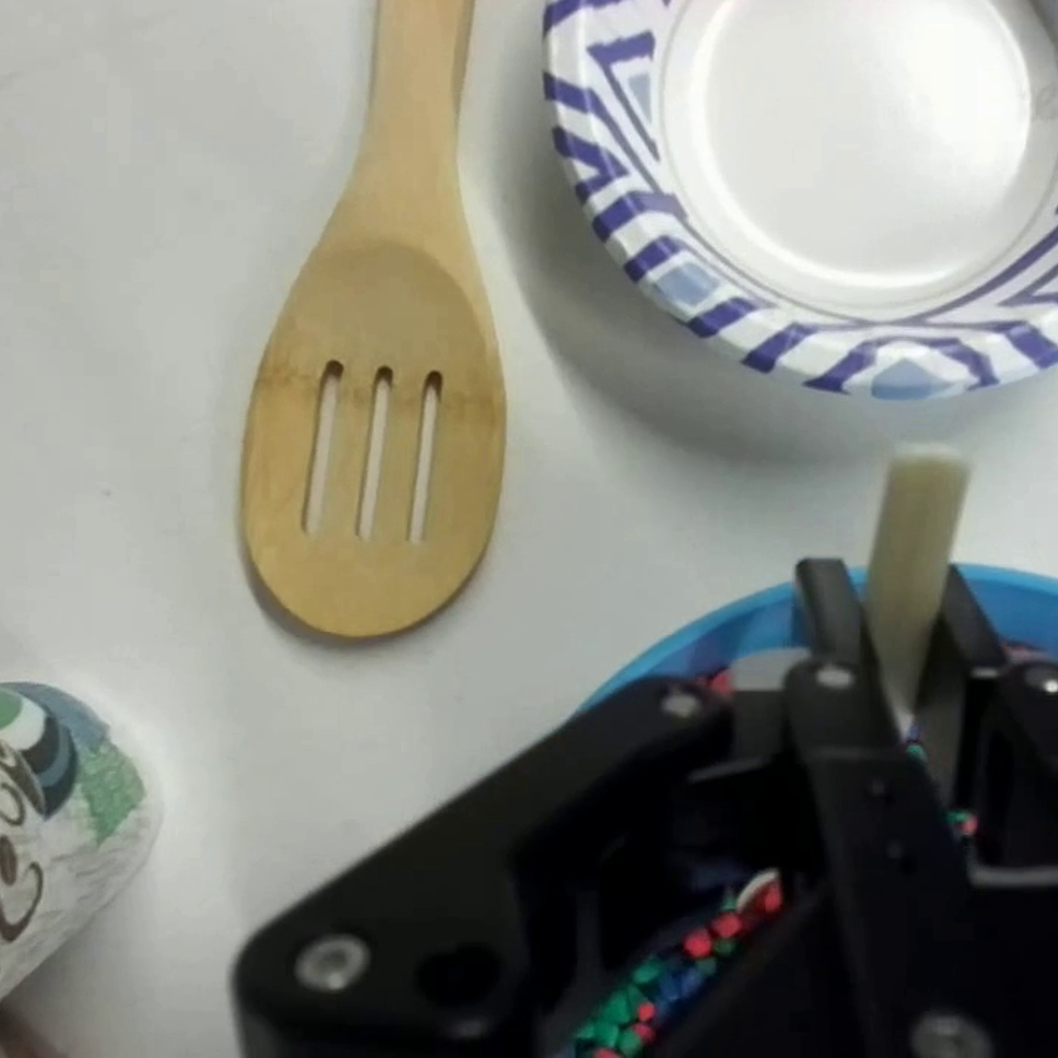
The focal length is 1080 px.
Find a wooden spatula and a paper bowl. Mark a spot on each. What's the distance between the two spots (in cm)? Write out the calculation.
Wooden spatula: pixel (376, 315), depth ≈ 25.4 cm
Paper bowl: pixel (869, 163), depth ≈ 25.9 cm
Difference across the image ≈ 12.3 cm
Depth difference = 25.9 - 25.4 = 0.5 cm
Straight-line distance = √(difference across the image² + depth difference²) = √(12.3² + 0.5²) = 12.3 cm
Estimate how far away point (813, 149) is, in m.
0.259
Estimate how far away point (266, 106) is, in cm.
26.1
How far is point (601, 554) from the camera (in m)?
0.257
